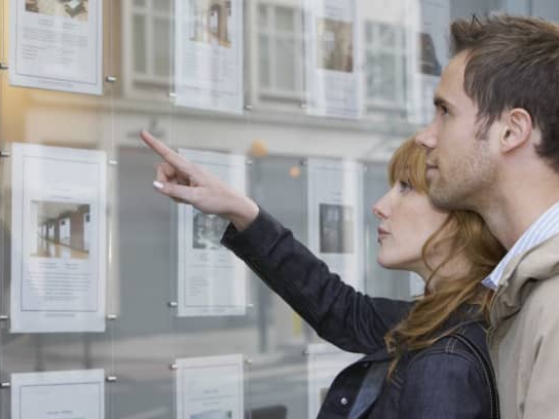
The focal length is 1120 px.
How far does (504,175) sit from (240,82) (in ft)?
5.63

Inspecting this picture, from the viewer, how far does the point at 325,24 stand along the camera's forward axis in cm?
412

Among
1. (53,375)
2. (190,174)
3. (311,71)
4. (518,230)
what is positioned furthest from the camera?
(311,71)

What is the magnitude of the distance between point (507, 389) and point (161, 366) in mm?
1757

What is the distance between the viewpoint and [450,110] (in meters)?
2.42

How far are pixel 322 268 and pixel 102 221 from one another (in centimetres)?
80

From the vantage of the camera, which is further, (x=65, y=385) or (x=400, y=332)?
(x=65, y=385)

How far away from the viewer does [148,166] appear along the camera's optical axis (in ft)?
11.8

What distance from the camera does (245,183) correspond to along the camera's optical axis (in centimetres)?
388

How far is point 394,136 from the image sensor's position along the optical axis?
14.4 feet

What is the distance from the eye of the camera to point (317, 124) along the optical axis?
411cm

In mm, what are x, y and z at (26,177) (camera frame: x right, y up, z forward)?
(-741, 95, 3291)

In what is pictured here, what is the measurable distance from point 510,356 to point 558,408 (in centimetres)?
30

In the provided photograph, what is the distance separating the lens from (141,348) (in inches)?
140

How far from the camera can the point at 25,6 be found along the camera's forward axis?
3.29 m

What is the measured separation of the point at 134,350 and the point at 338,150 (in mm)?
1140

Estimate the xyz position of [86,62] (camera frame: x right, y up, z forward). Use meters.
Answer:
(-0.59, 0.45, 3.44)

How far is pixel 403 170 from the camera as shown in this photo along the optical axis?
112 inches

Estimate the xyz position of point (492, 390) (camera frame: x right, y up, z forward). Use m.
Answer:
(0.44, -0.38, 2.33)

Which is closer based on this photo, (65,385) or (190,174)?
(190,174)

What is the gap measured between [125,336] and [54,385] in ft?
0.96

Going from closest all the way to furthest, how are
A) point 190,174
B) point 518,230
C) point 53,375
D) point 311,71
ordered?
point 518,230
point 190,174
point 53,375
point 311,71

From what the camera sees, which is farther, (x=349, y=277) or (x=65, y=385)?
(x=349, y=277)
